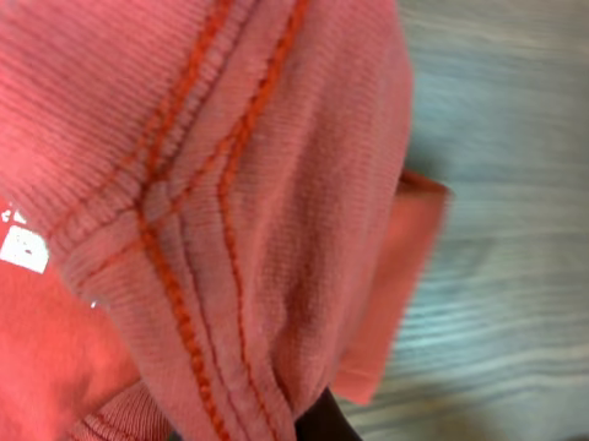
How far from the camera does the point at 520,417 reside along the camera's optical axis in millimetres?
352

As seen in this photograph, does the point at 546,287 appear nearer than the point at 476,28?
No

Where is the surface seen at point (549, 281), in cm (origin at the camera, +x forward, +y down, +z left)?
(32.5, 4.8, -20.0)

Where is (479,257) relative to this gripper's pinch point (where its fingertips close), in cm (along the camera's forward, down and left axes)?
(19.5, -0.7, -13.8)

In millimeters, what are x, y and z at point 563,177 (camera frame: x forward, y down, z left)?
(305, -32, -198)

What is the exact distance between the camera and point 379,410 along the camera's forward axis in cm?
28.8

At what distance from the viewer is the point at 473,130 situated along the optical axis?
10.35 inches

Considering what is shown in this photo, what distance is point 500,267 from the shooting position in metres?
0.30

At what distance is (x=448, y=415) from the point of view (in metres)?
0.32

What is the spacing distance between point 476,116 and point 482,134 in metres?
0.01

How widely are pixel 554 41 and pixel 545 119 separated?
0.05 m

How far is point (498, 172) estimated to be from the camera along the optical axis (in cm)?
27.9

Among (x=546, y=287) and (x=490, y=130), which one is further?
(x=546, y=287)

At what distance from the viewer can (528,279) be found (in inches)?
12.41

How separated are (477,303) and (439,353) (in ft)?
0.15

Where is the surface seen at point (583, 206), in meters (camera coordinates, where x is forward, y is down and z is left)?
(0.320, -0.011, -0.223)

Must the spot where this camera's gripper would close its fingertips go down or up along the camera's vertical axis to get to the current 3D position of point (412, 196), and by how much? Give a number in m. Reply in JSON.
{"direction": "up", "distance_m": 0.047}

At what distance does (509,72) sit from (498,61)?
12 mm

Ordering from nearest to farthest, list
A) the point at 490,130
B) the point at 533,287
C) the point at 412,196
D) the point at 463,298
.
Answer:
the point at 412,196, the point at 490,130, the point at 463,298, the point at 533,287

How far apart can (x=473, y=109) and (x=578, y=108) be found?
9.6cm

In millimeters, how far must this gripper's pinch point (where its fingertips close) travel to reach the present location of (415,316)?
208

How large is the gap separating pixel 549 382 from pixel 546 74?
0.843 feet

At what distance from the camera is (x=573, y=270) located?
1.093 feet

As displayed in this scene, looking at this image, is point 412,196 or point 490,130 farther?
point 490,130

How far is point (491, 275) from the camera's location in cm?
29.8

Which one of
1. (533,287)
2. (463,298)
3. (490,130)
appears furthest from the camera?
(533,287)
